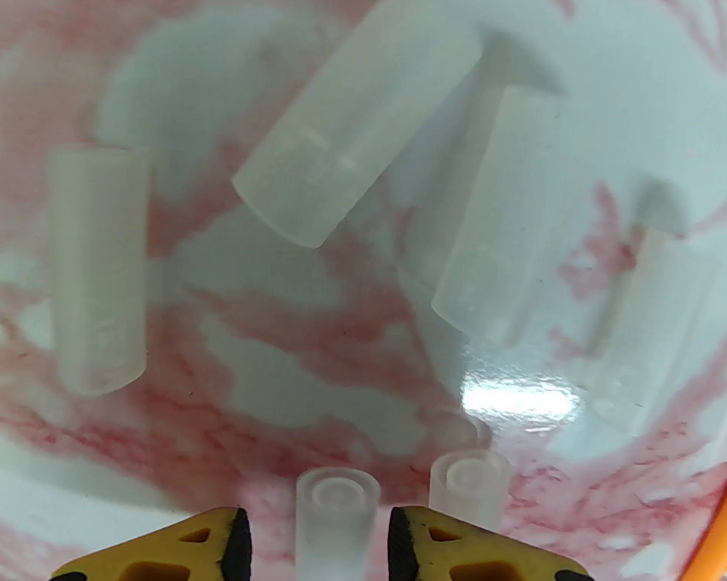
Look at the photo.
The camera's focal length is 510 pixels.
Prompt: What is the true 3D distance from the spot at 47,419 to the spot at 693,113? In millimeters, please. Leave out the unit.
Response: 138

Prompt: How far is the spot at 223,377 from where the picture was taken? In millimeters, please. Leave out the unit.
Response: 84

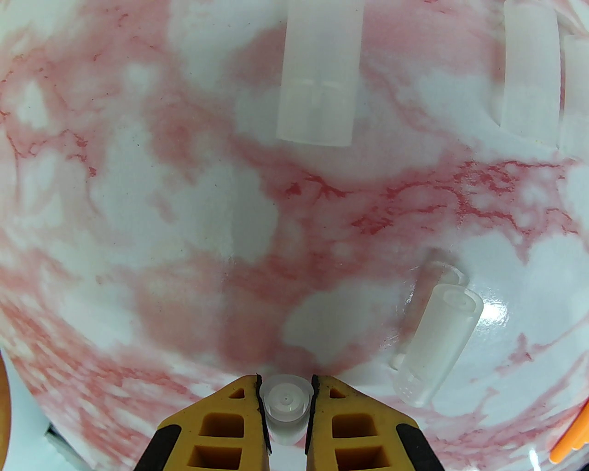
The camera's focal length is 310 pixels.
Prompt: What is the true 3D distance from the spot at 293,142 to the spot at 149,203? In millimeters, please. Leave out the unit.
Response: 42

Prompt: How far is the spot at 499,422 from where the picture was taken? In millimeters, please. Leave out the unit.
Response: 96

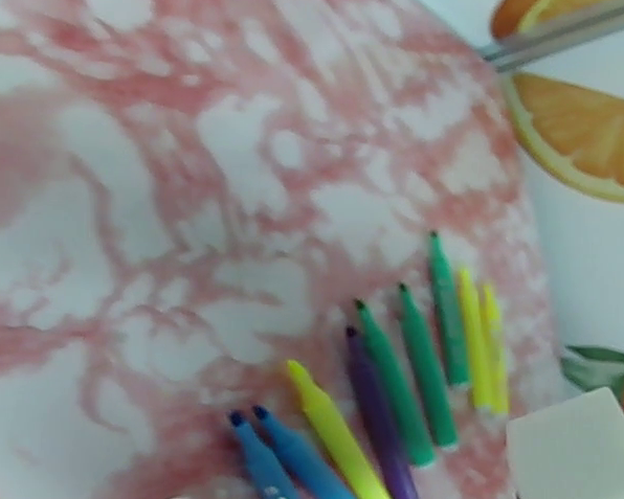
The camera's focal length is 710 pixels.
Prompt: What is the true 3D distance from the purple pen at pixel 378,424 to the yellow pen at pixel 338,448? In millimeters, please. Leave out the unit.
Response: 49

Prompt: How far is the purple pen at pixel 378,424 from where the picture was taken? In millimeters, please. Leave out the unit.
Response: 412

